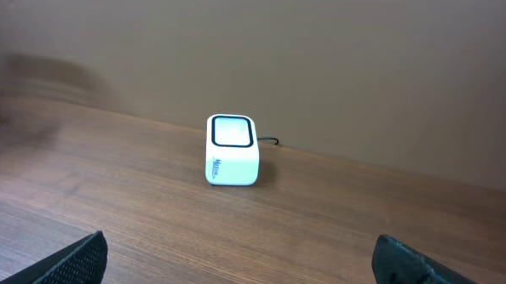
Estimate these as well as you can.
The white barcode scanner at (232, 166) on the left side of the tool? Yes.
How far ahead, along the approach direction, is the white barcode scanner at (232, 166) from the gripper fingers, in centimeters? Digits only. 33.2
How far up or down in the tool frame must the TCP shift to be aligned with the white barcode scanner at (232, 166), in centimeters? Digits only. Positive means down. 14.8
